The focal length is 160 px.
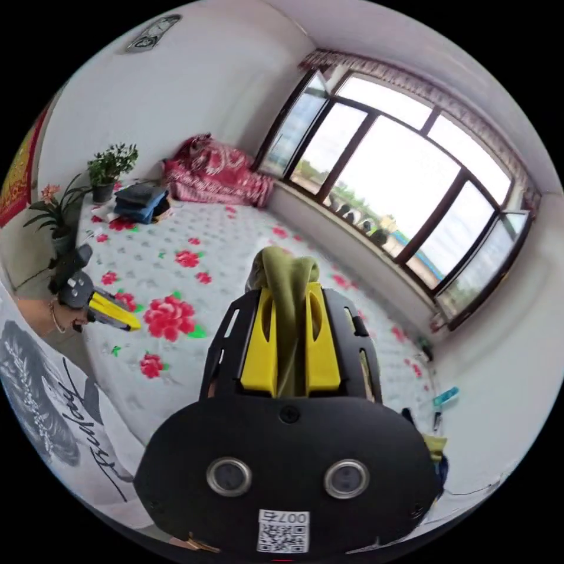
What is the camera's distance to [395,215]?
1.24 metres

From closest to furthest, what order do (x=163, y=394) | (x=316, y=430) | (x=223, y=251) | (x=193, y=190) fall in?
(x=316, y=430), (x=163, y=394), (x=223, y=251), (x=193, y=190)

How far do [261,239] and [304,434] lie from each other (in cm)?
112.8

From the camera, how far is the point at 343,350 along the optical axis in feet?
0.22

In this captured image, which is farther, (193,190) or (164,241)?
(193,190)

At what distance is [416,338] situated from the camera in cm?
115.1

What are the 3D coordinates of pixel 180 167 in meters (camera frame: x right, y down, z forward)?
(-0.760, -0.862, 0.925)

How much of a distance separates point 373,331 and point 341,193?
1323mm

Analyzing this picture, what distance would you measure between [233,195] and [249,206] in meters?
0.24

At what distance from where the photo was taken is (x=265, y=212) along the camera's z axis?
1.59 m

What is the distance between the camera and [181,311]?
0.46m

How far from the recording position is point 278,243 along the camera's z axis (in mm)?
1180

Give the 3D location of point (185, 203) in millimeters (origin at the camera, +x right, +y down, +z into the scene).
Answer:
(-696, -572, 1001)

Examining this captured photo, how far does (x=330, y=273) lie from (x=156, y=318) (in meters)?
1.11

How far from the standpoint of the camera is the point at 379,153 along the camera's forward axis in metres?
1.12

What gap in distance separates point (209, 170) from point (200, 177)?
0.301 ft

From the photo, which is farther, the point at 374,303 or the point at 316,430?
the point at 374,303

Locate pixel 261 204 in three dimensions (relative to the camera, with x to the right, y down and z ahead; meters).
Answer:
(-0.213, -0.785, 1.562)

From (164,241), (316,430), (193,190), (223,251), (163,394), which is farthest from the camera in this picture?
(193,190)

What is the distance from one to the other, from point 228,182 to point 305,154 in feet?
3.12

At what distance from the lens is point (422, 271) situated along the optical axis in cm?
120.2

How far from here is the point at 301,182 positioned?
164.0 centimetres

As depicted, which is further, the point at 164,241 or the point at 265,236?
the point at 265,236
